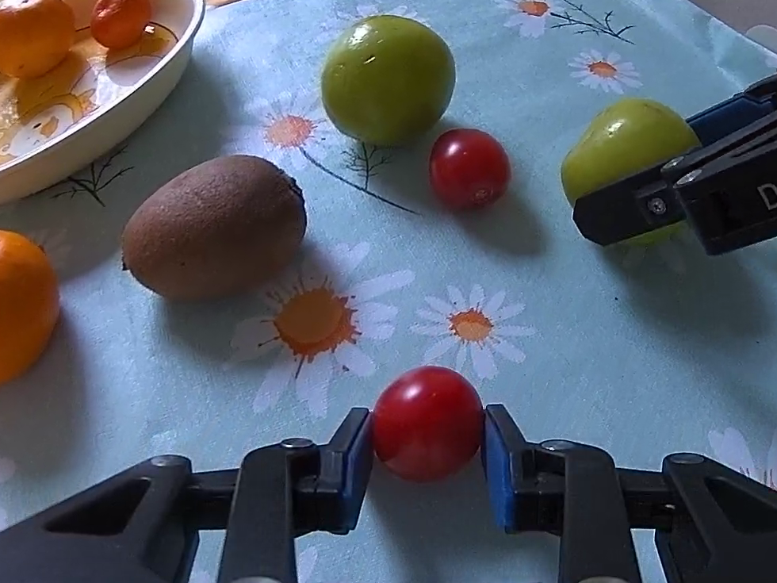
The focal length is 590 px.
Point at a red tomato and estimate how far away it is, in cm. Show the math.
Pixel: (427, 423)
Edge pixels: (428, 366), (428, 481)
Size in the image = 481 - 366 = 115 px
Real size ~ 2.9 cm
Distance from the camera = focal length * real size / size in the image = 590 * 2.9 / 115 = 14.9 cm
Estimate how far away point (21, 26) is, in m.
0.25
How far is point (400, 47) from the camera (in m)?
0.21
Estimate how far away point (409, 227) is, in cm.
21.7
